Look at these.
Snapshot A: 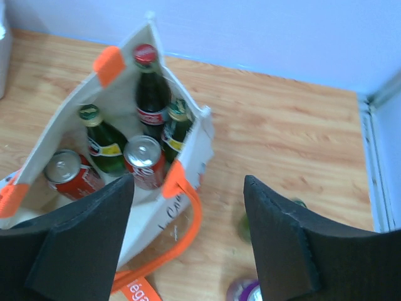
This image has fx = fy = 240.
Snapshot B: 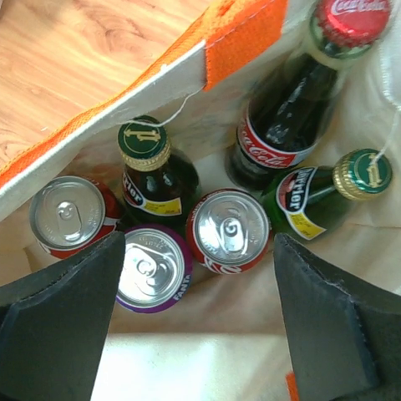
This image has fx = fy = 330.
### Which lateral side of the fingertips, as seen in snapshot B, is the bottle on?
right

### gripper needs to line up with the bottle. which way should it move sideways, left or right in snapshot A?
left

